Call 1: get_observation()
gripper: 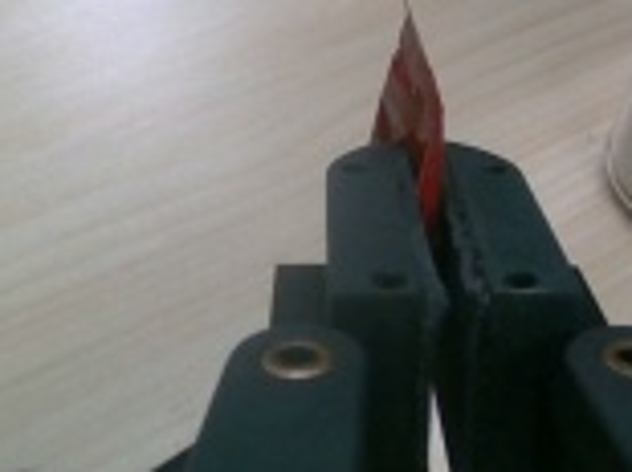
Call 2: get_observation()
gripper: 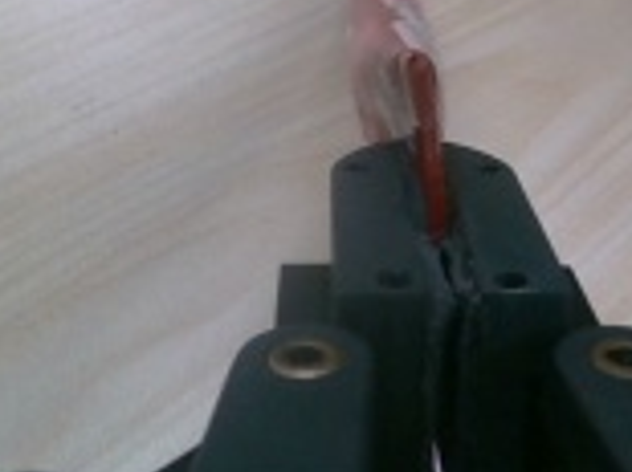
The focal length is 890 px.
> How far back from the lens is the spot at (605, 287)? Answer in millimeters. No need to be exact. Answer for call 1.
260 millimetres
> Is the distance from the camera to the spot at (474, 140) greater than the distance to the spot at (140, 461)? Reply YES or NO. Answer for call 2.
YES
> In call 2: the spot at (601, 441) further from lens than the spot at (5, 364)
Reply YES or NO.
NO
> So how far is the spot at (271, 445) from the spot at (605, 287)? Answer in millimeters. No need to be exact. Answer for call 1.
216 millimetres
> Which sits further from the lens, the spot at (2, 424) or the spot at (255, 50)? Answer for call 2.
The spot at (255, 50)
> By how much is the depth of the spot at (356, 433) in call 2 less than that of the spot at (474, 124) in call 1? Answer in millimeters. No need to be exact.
237 millimetres
